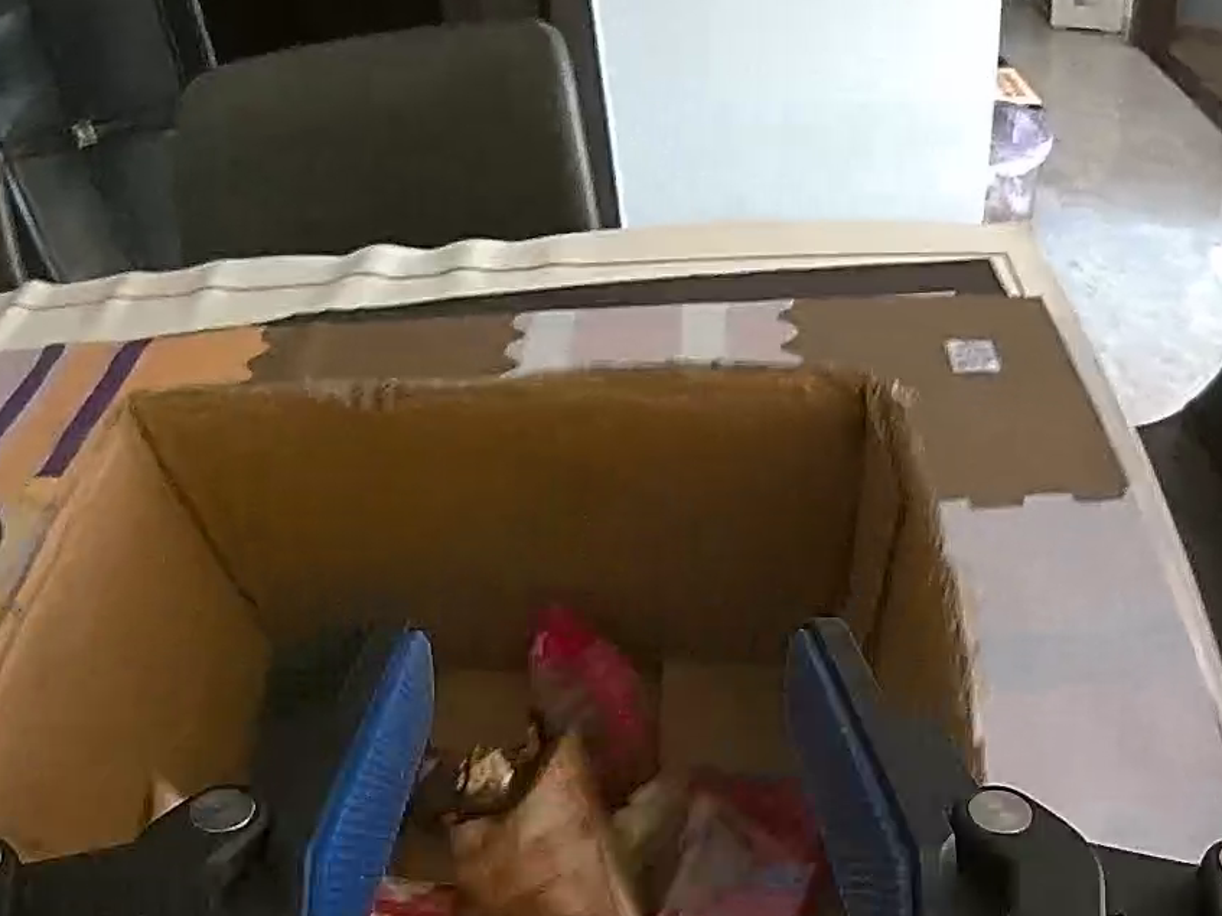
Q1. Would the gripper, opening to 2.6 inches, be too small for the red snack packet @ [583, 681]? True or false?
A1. false

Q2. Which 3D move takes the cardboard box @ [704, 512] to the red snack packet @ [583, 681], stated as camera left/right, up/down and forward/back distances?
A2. 1.4 inches to the left, 2.3 inches down and 0.7 inches forward

